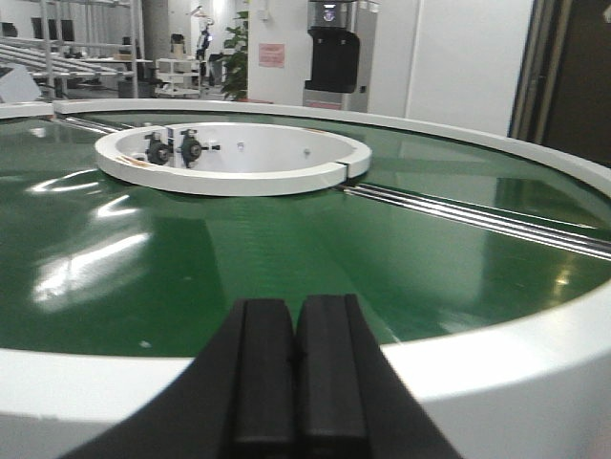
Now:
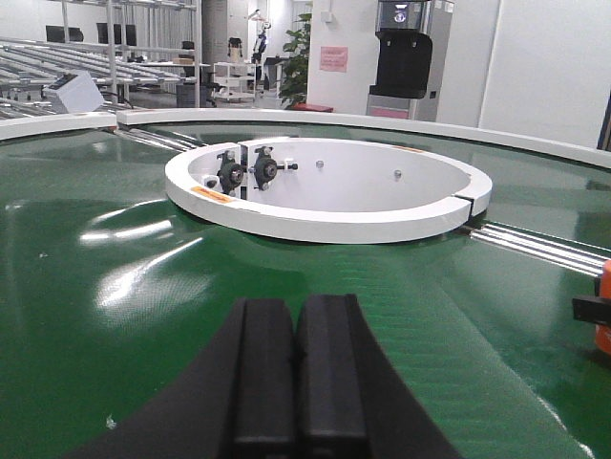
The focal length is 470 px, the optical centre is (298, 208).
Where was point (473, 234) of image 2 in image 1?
[346, 190]
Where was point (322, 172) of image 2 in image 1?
[243, 152]
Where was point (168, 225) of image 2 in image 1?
[96, 185]
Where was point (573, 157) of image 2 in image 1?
[456, 137]
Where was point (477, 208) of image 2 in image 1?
[354, 172]
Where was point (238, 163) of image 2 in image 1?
[164, 143]
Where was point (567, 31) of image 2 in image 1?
[478, 30]
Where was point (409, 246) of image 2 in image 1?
[293, 198]
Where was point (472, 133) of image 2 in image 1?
[380, 120]
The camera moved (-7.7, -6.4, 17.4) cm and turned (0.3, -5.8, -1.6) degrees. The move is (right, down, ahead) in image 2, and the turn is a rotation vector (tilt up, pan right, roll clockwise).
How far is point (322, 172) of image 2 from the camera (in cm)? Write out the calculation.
Same point in image 1: (243, 152)
Lens distortion: small
Without the rotation = (243, 152) rotated by (-0.3, 5.8, 1.6) degrees = (292, 154)
Shift in x = 292 - 322 = -30 px
Pixels from centre = 292 - 298 = -6 px
Depth = (focal length × move right - pixels from centre × move ahead) / shift = (470 × (-7.7) - (-6) × 17.4) / (-30) = (-3619 - (-104.4)) / (-30) = -3514.6 / (-30) = 117.2 cm
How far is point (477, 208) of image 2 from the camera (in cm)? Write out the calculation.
Same point in image 1: (354, 172)
Lens distortion: small
Without the rotation = (354, 172) rotated by (-0.3, 5.8, 1.6) degrees = (404, 176)
Shift in x = 404 - 477 = -73 px
Pixels from centre = 404 - 298 = 106 px
Depth = (focal length × move right - pixels from centre × move ahead) / shift = (470 × (-7.7) - 106 × 17.4) / (-73) = (-3619 - 1844.4) / (-73) = -5463.4 / (-73) = 74.8 cm
